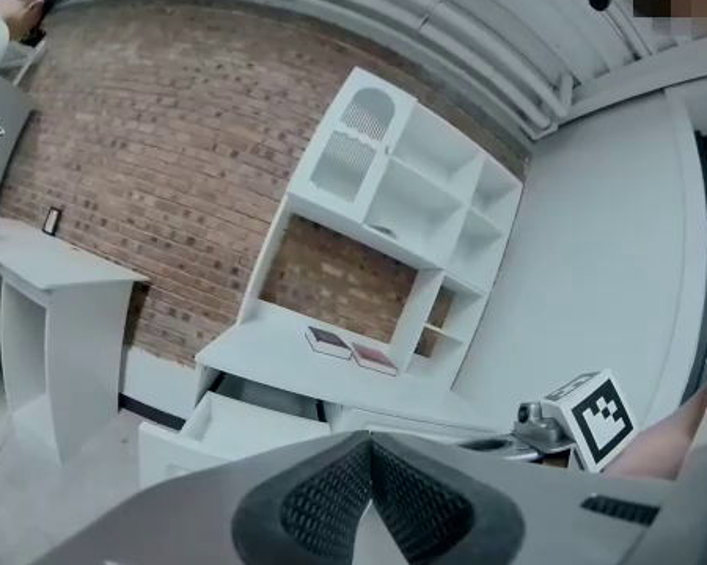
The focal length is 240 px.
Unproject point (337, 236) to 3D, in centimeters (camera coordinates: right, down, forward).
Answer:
(-8.3, -23.2, 118.8)

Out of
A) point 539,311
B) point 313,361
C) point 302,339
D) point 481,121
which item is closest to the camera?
point 313,361

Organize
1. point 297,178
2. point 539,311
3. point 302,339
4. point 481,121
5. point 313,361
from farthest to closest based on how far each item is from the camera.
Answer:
point 481,121, point 539,311, point 302,339, point 297,178, point 313,361

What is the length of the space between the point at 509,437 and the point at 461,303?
1084 mm

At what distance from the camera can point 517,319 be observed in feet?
3.780

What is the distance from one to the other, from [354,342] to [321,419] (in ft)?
1.502

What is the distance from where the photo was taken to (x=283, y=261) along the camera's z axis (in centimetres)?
113.5

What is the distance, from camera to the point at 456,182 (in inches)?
44.58

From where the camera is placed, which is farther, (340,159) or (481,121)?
(481,121)

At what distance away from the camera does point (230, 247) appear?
1084 mm

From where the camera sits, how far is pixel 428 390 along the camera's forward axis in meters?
0.899

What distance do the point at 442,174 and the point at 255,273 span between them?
1.068 metres

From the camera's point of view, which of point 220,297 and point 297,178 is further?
point 220,297

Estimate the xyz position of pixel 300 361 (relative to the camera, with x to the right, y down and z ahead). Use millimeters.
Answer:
(-165, 242, 698)

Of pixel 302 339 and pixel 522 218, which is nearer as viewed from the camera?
pixel 302 339

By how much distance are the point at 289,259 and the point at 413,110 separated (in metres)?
0.904

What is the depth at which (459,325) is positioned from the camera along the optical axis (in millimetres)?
1126

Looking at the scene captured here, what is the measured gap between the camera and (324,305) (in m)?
1.187

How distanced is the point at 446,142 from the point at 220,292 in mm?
1320

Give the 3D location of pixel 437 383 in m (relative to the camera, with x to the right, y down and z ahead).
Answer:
(0.414, 0.496, 1.056)

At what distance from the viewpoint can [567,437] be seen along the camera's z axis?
0.397ft

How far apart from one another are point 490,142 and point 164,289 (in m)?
2.146

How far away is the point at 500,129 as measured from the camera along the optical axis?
1.422m
